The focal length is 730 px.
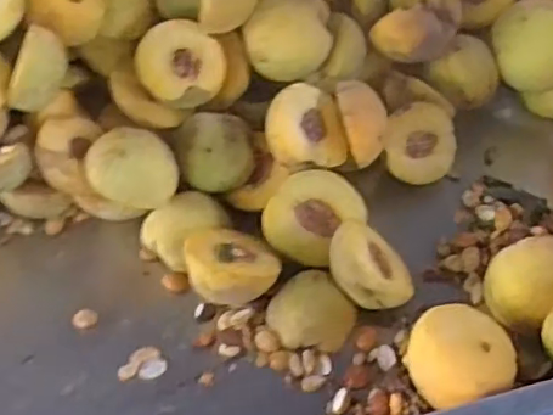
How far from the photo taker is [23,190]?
0.56 metres

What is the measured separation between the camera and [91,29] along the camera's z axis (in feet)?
1.82

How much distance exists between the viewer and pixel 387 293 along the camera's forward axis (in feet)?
1.59

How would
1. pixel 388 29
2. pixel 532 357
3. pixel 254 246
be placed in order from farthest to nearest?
pixel 388 29 > pixel 254 246 > pixel 532 357

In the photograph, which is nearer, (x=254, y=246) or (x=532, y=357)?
(x=532, y=357)

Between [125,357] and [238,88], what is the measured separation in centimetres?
22.7

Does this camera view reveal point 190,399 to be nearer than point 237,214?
Yes

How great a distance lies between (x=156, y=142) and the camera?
52.9cm

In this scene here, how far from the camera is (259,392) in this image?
18.74 inches

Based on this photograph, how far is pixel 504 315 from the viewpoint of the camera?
0.48 metres

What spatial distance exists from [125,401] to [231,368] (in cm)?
7.1

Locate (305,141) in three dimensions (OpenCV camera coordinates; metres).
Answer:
(0.021, -0.047, 0.527)

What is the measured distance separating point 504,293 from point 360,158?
5.60 inches

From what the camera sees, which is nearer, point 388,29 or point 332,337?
point 332,337

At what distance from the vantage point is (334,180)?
53.8 centimetres

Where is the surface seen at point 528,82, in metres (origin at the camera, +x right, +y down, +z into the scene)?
(0.213, -0.106, 0.608)

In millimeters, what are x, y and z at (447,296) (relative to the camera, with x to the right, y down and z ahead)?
(123, 64, 518)

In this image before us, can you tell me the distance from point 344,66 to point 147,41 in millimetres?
155

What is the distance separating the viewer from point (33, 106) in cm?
52.1

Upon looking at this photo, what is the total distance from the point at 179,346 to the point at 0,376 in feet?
0.39

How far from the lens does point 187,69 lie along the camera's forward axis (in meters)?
0.55

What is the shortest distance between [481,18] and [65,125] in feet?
1.21

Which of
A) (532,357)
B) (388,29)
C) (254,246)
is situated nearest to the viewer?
(532,357)
